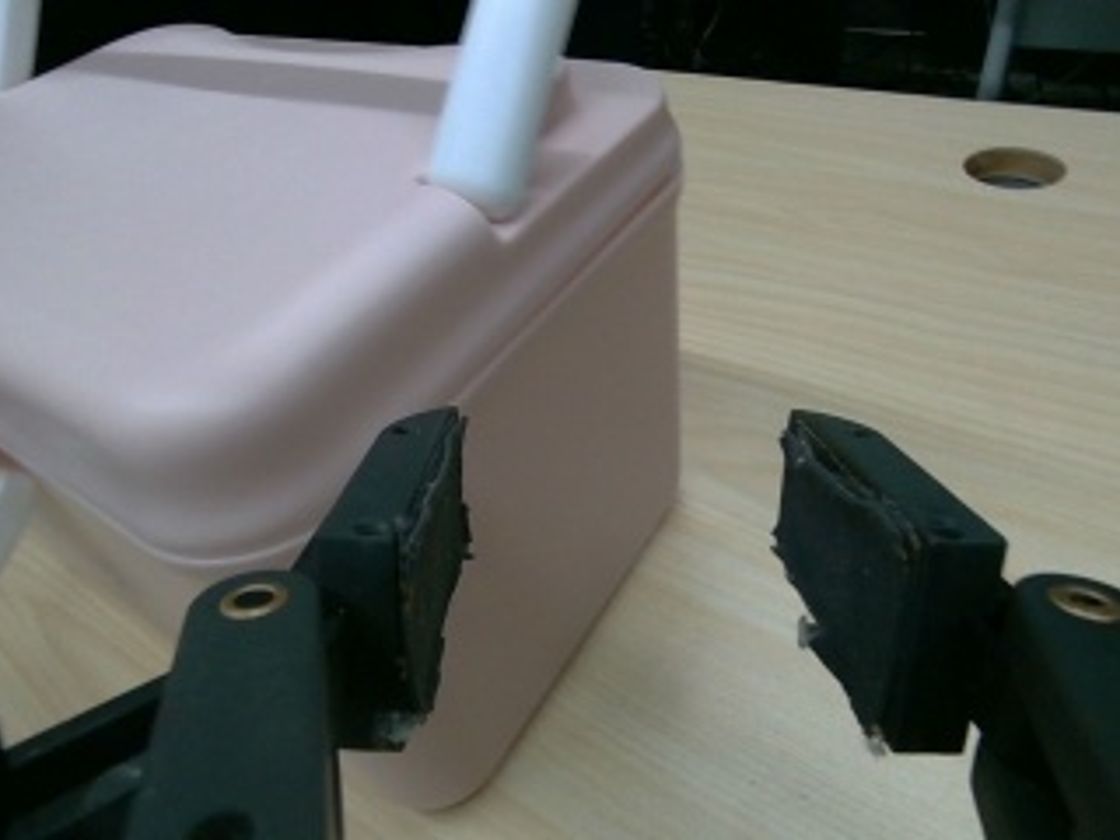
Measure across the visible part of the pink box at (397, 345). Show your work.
True span ~ 23.6 cm
Opposite edges: (36, 80), (648, 530)
Span in the image = sqrt((648 - 36)**2 + (530 - 80)**2) = 760 px
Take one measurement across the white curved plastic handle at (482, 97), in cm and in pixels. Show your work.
True span ~ 1.8 cm
Opposite edges: (448, 88), (543, 113)
Span in the image = sqrt((543 - 448)**2 + (113 - 88)**2) = 98 px
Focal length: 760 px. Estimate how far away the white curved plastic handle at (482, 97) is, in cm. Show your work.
Depth = focal length * true span / span in the image = 760 * 1.8 / 98 = 14.0 cm
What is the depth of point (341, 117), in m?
0.175
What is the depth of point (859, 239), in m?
0.380
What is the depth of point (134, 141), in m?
0.185
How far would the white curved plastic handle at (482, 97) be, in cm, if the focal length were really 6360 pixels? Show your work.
Depth = focal length * true span / span in the image = 6360 * 1.8 / 98 = 116.8 cm
